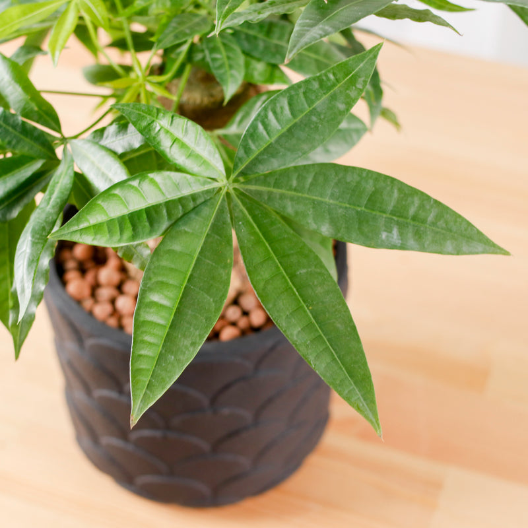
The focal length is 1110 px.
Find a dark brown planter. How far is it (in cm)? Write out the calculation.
Pixel: (198, 412)
Edges: (66, 386), (319, 433)
Apparent size = √((319 - 66)² + (433 - 386)²) = 257 px
Actual size ≈ 13.5 cm
Depth = focal length × actual size / apparent size = 1110 × 13.5 / 257 = 58.3 cm
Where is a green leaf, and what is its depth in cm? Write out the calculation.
Pixel: (367, 210)
Edges: (249, 179), (506, 252)
Apparent size = √((506 - 249)² + (252 - 179)²) = 267 px
Actual size ≈ 10.0 cm
Depth = focal length × actual size / apparent size = 1110 × 10.0 / 267 = 41.6 cm
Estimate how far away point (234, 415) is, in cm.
56.5
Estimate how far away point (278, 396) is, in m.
0.569
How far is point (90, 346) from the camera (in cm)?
53.9
